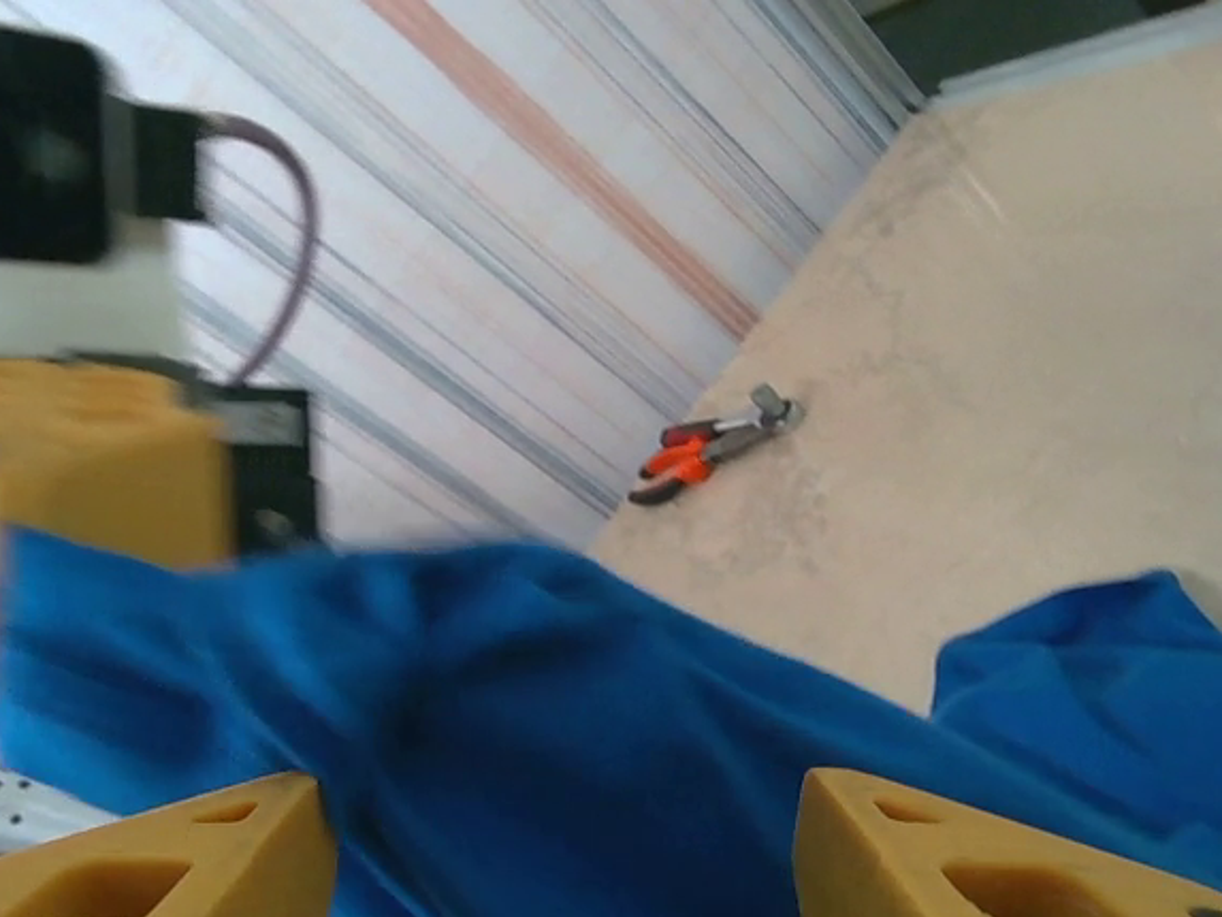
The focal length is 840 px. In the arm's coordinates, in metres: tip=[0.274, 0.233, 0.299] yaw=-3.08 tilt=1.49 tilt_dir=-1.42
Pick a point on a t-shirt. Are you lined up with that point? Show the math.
T-shirt: pixel (587, 811)
Going straight down, the gripper lands at: (638, 852)
Error right in the picture ~ -0.002 m
Error up in the picture ~ 0.004 m
Picture right, in the arm's axes = (cos(yaw), sin(yaw)) = (cos(-3.08), sin(-3.08)) = (-0.998, -0.062)
Picture up, in the arm's axes = (-sin(yaw), cos(yaw)) = (0.062, -0.998)
Move = error right * picture right + error up * picture up = -0.002 * (-0.998, -0.062) + 0.004 * (0.062, -0.998) = (0.002, -0.004) m
New position = tip + move = (0.274, 0.233) + (0.002, -0.004) = (0.276, 0.229) m
Distance to move = sqrt(0.002**2 + (-0.004)**2) = 0.004 m
Lined up (within 0.02 m)? 0.004 < 0.02, so yes
